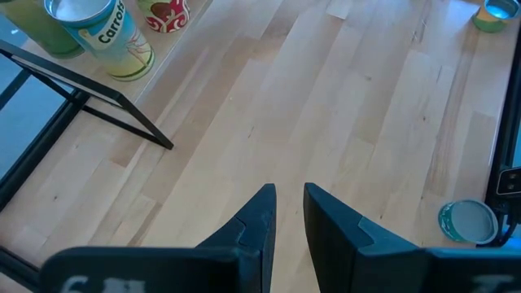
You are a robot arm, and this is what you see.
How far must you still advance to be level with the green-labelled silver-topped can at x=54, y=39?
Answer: 25.2 cm
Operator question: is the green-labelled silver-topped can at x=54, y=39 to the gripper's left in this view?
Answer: yes
